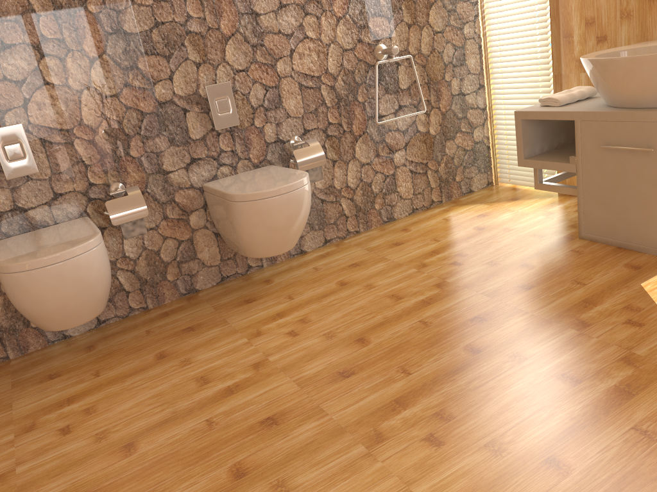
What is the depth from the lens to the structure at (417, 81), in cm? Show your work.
Edges: (394, 53), (394, 120)
Physical size parallel to the image plane ≈ 35.0 cm
Size in the image = 120 - 53 = 67 px
Focal length ≈ 570 px
Distance = focal length × physical size / size in the image = 570 × 35.0 / 67 = 297.8 cm
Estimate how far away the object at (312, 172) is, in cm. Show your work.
Edges: (291, 162), (322, 169)
Physical size parallel to the image plane ≈ 15.9 cm
Size in the image = √((322 - 291)² + (169 - 162)²) = 32 px
Distance = focal length × physical size / size in the image = 570 × 15.9 / 32 = 283.2 cm
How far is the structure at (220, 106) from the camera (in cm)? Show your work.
Edges: (217, 83), (228, 127)
Physical size parallel to the image plane ≈ 20.8 cm
Size in the image = √((228 - 217)² + (127 - 83)²) = 45 px
Distance = focal length × physical size / size in the image = 570 × 20.8 / 45 = 263.5 cm
